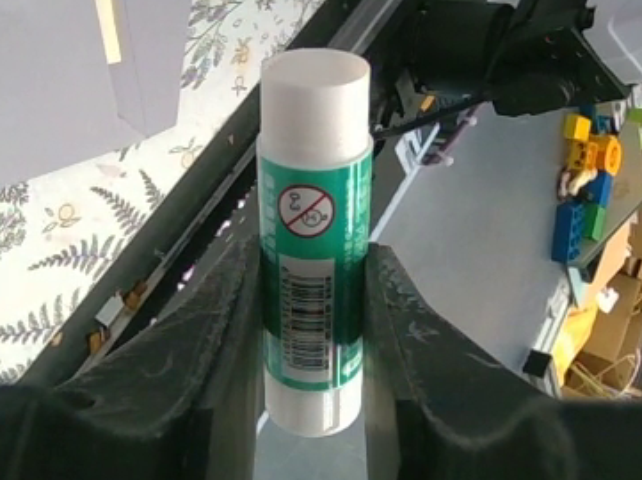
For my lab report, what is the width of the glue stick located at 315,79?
1.8 cm
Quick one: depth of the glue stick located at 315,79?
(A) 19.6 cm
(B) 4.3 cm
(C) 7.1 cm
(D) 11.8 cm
D
